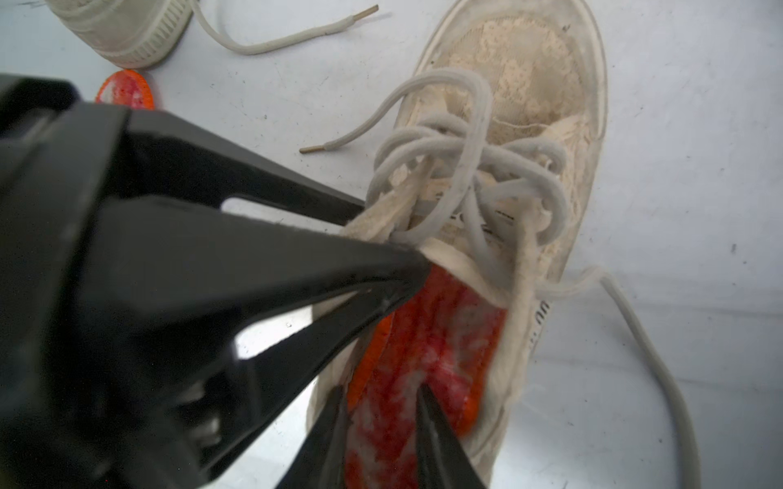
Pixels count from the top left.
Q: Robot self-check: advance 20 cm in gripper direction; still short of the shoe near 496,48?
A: no
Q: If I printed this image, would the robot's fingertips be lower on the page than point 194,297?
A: Yes.
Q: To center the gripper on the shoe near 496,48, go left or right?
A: Right, that's it.
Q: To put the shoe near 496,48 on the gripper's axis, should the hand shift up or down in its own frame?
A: It's up.
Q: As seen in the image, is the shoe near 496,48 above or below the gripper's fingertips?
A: The shoe near 496,48 appears above the gripper's fingertips in the image.
